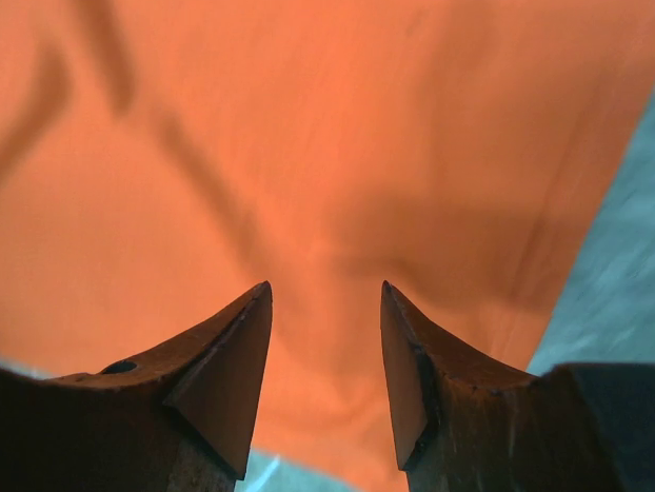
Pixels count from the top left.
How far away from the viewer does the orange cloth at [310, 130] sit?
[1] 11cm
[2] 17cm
2
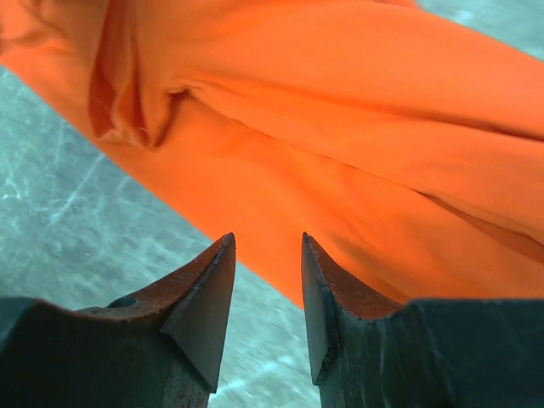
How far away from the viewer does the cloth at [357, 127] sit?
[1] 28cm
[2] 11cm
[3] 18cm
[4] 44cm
3
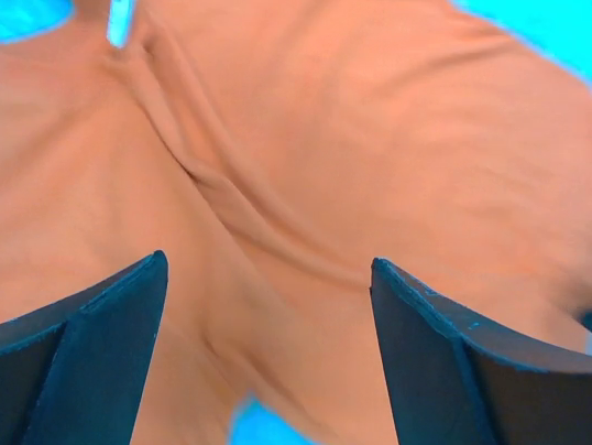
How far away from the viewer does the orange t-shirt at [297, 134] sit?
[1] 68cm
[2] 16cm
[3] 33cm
3
